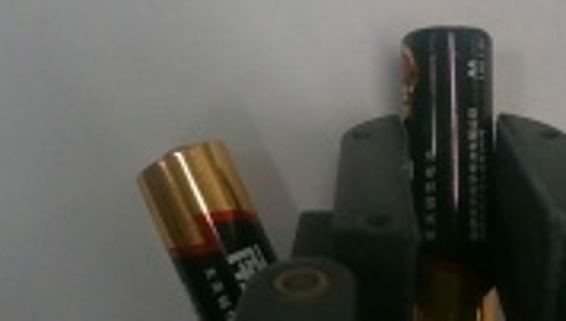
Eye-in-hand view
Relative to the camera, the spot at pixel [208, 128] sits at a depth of 11.9 centimetres.
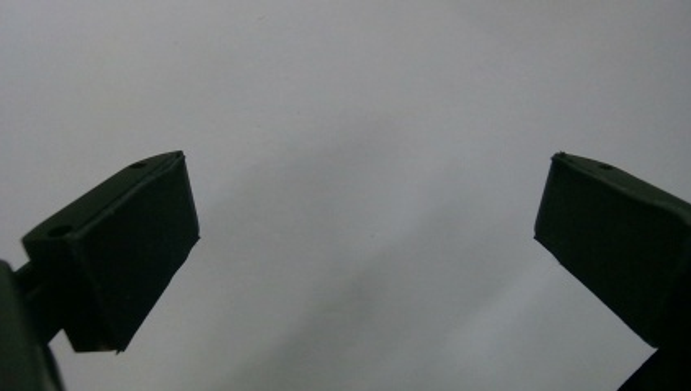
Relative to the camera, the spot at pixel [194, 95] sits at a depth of 22.4 centimetres.
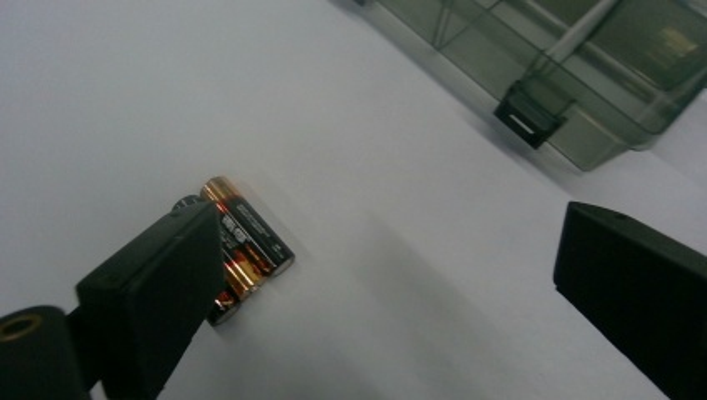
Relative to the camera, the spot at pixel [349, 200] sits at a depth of 16.7 centimetres.
